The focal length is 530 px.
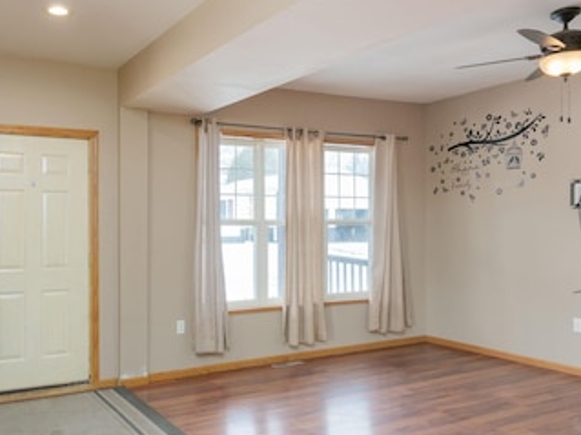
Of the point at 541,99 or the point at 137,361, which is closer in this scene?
the point at 137,361

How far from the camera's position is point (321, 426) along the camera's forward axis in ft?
11.9

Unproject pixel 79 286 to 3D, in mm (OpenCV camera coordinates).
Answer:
(-1731, 568, 4130)

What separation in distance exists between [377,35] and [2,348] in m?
3.39

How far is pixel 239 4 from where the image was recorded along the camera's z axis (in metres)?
2.75

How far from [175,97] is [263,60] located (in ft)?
3.49

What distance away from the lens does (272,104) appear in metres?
5.17

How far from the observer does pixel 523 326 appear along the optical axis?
5.54m

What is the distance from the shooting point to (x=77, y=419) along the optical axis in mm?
3485

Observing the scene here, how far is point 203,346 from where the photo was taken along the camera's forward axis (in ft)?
15.2

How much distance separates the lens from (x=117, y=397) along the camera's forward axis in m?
3.97

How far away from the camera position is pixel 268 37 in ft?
9.26

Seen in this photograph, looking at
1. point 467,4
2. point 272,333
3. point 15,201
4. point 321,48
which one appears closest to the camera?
point 467,4

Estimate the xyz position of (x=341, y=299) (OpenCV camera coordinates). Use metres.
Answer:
(0.49, 0.85, 5.72)

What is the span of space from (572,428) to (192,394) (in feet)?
8.51

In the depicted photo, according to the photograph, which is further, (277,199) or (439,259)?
(439,259)

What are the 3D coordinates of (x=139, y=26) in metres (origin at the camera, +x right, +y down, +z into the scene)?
(-0.99, -1.24, 3.34)

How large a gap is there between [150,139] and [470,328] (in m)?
3.86

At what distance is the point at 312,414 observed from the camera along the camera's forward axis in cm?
386

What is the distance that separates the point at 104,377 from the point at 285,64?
9.34ft

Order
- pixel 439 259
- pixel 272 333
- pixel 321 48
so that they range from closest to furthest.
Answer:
pixel 321 48
pixel 272 333
pixel 439 259

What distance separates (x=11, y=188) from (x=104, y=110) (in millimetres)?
993
